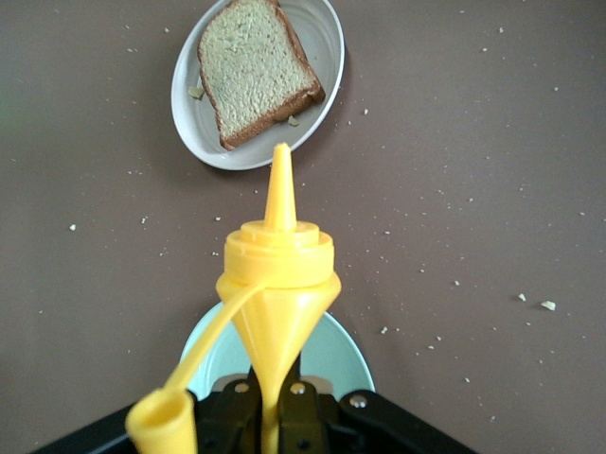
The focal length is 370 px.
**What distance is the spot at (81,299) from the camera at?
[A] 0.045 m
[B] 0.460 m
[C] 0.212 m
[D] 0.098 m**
[B] 0.460 m

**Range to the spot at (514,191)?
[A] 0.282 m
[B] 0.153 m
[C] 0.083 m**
[A] 0.282 m

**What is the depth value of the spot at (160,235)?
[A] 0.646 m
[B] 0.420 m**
[B] 0.420 m

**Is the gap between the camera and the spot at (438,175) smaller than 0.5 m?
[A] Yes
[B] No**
[A] Yes

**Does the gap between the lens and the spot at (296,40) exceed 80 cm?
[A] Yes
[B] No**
[B] No

